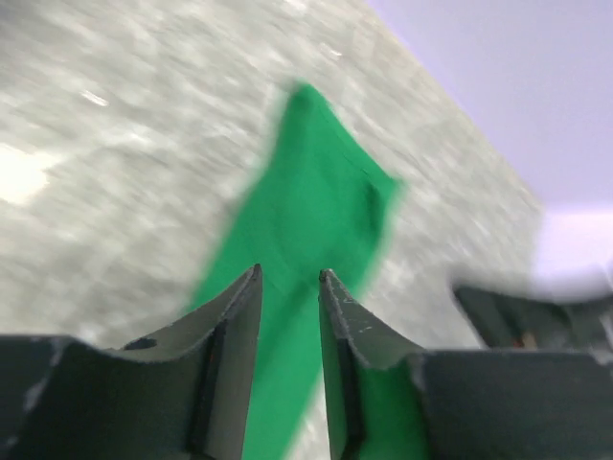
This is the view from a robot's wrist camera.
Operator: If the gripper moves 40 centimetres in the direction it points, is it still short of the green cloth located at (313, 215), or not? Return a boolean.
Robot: false
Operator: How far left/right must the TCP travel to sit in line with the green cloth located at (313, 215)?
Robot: 13 millimetres right
